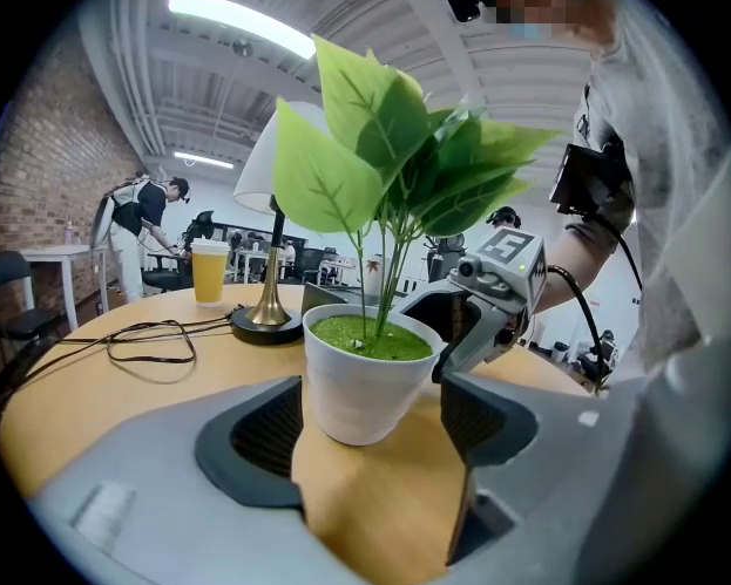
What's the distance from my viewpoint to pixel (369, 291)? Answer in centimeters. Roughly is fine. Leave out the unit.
43

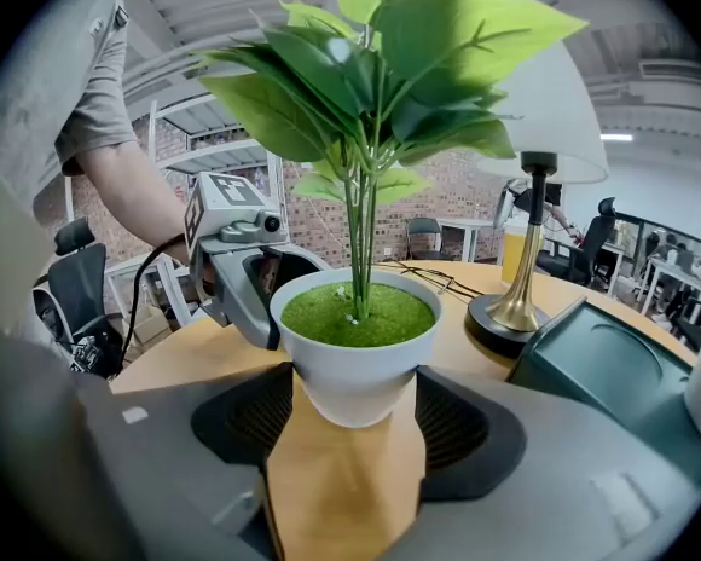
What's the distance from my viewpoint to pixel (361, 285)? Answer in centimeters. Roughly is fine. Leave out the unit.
10

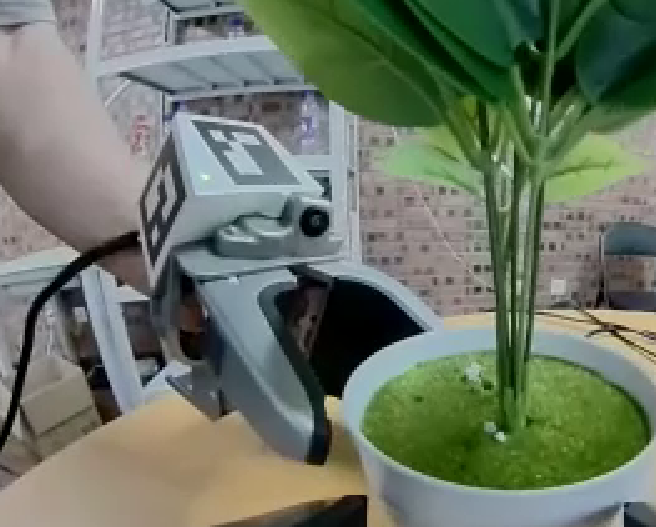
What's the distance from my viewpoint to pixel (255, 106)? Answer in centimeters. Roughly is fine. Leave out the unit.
205

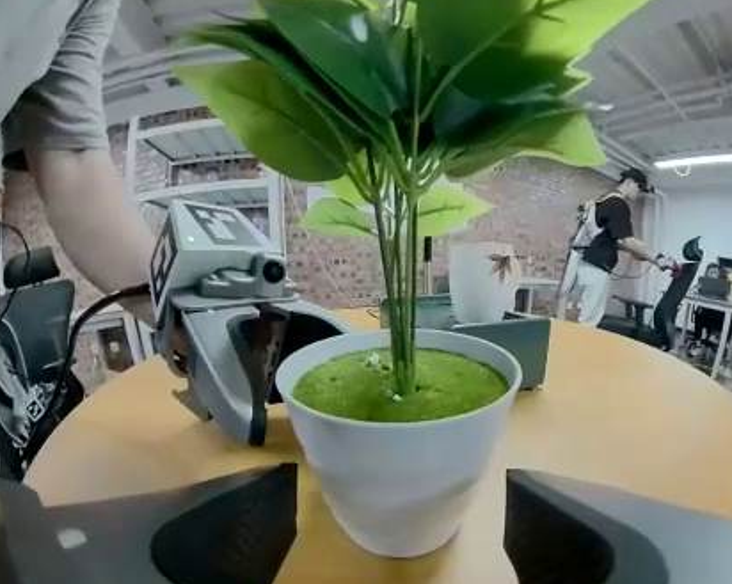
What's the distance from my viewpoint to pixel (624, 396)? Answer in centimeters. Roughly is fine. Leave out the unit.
22

